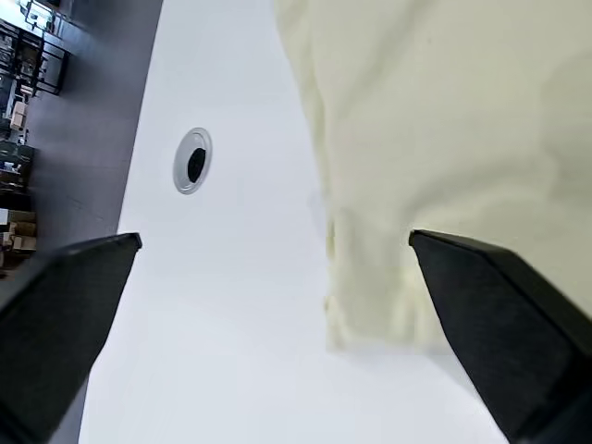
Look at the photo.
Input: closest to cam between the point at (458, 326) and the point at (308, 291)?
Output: point at (458, 326)
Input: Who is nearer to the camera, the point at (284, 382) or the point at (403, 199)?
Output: point at (403, 199)
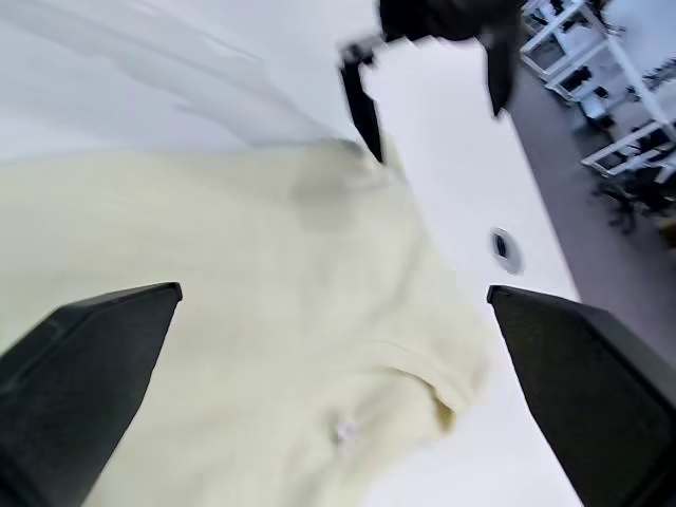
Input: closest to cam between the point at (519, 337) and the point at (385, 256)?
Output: point at (519, 337)
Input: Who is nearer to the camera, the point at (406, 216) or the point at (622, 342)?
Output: point at (622, 342)
